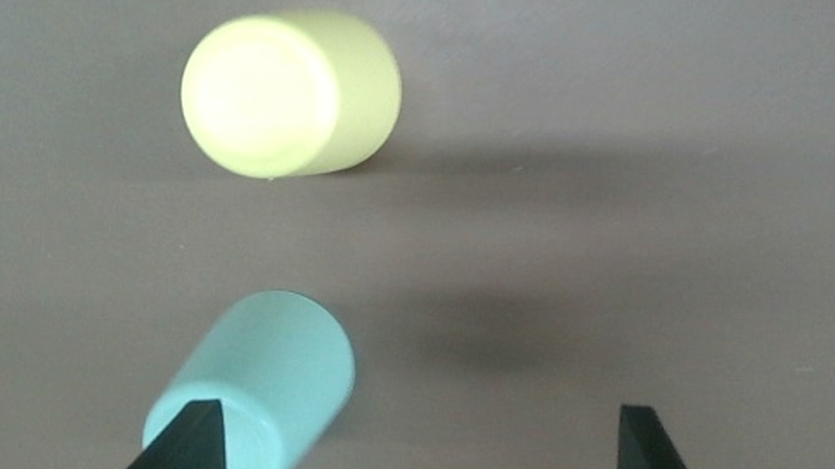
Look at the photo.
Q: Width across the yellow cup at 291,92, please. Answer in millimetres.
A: 57 millimetres
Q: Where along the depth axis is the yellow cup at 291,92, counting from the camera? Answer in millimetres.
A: 231 millimetres
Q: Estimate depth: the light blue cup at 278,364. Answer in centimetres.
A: 27.8 centimetres
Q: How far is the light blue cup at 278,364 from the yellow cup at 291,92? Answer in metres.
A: 0.118 metres
